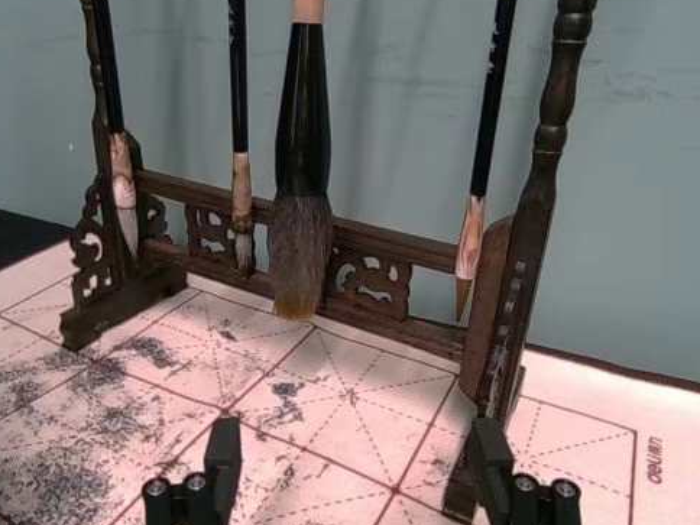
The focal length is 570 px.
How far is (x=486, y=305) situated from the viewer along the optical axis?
25.6cm

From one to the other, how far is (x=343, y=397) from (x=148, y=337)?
13.9 centimetres

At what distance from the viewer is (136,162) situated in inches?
13.19

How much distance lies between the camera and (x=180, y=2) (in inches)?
15.81

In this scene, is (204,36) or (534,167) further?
(204,36)

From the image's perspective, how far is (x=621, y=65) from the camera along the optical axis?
313 mm

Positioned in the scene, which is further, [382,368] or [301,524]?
[382,368]

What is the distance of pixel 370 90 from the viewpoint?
0.372 metres

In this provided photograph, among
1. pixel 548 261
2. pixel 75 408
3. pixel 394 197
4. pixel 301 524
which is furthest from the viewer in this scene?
pixel 394 197

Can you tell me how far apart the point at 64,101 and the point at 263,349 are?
297mm

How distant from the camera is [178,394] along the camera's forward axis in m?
0.324

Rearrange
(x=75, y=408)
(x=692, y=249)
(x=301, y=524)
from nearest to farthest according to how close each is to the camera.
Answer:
(x=301, y=524), (x=75, y=408), (x=692, y=249)

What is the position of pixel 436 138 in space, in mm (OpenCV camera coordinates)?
(55, -80, 367)

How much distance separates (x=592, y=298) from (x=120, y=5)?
0.398 metres

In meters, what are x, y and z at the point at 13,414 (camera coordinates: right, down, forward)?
(-0.183, 0.083, 0.303)

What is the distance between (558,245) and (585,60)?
0.364 feet

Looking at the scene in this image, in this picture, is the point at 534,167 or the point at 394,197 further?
the point at 394,197

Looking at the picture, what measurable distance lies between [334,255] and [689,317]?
0.221 metres

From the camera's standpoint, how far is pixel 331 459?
28.6 centimetres

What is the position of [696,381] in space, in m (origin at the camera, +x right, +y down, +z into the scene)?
(0.211, 0.072, 0.353)

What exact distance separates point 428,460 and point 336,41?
10.27 inches

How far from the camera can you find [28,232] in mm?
509

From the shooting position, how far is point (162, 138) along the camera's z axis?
0.454 m
